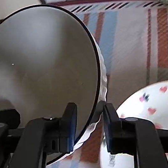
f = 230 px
point (x=132, y=124) depth value = 100mm
point (x=165, y=37) or point (x=5, y=106) farther away = Point (x=165, y=37)
point-to-point distance point (x=106, y=159)–point (x=54, y=16) = 217mm
point (x=132, y=140) range from camera = 97mm
nearer to lens (point (x=0, y=133) / point (x=106, y=159)) = Point (x=0, y=133)
point (x=54, y=16) depth estimate = 160mm
range point (x=5, y=106) to point (x=165, y=37) = 333mm
